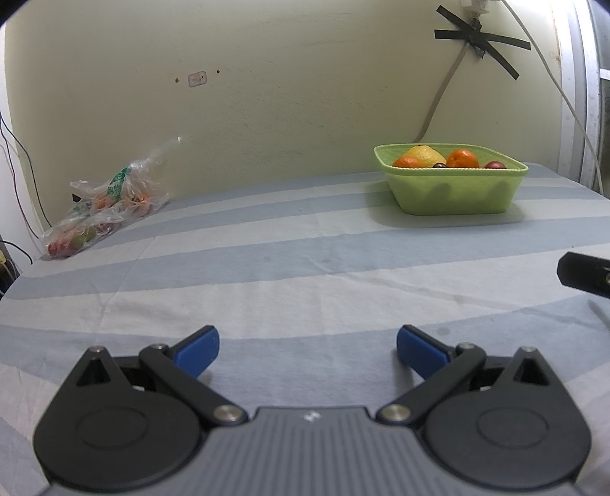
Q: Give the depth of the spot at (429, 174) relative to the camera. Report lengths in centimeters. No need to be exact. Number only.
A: 24
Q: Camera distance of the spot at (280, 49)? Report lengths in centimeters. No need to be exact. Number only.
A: 36
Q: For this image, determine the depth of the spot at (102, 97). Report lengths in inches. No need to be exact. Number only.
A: 14
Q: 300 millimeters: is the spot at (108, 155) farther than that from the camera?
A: yes
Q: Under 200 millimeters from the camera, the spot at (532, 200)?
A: no
